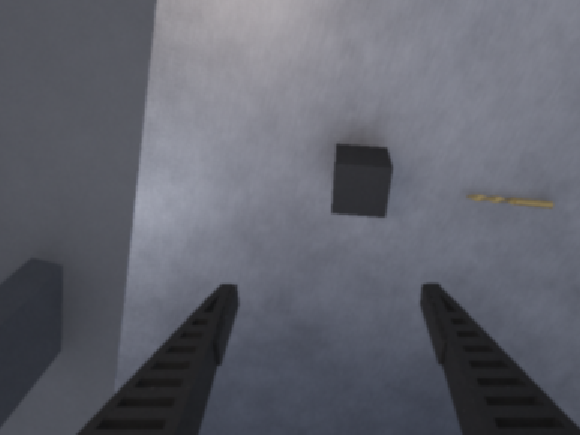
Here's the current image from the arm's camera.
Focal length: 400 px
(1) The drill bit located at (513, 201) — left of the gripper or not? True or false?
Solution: False.
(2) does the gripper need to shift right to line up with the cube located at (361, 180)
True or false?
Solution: True.
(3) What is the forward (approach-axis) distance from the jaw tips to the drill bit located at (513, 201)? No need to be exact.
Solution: ~22 centimetres.
